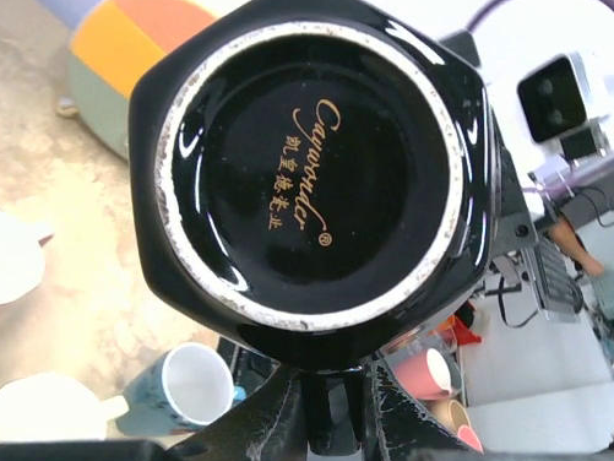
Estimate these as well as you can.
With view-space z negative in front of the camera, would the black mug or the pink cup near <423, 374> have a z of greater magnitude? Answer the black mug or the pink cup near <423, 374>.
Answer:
The pink cup.
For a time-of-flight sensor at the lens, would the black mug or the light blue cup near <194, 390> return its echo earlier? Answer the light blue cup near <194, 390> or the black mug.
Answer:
The black mug.
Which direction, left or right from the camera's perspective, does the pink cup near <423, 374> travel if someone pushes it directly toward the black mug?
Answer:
Left.
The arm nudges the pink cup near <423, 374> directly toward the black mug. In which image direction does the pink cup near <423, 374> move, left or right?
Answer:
Left.
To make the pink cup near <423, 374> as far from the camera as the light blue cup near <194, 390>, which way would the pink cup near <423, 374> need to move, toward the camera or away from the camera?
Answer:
Toward the camera.
